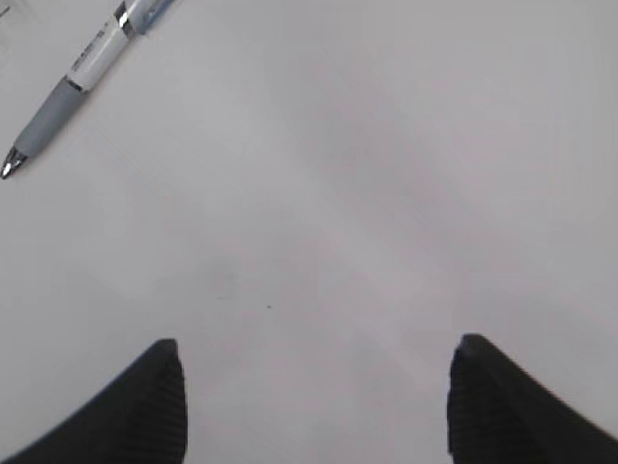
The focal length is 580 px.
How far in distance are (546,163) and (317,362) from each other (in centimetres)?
14.4

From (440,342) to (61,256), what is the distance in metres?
0.187

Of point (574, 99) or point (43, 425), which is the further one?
point (43, 425)

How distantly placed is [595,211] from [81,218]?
0.790ft

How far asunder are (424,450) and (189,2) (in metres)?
0.241

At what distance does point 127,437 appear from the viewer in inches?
3.39

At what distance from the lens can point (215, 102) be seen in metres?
0.269

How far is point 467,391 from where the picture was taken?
107 mm

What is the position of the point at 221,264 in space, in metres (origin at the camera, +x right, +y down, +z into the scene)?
(-0.042, 0.016, 0.282)

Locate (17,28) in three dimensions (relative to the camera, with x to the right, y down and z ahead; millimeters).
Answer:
(-129, -90, 265)

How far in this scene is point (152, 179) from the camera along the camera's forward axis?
0.903ft

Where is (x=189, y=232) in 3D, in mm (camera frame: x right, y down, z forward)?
(-57, 0, 279)

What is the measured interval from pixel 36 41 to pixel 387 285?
0.194 m

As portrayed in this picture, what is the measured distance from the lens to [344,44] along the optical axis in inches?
10.37

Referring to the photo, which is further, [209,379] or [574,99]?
[209,379]

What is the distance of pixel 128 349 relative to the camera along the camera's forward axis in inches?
11.42

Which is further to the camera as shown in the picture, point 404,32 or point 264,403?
point 264,403

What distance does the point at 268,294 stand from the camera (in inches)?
11.17

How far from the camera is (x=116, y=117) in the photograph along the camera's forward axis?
0.271 meters

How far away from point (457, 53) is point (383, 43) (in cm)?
3.4

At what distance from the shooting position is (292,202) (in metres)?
0.276
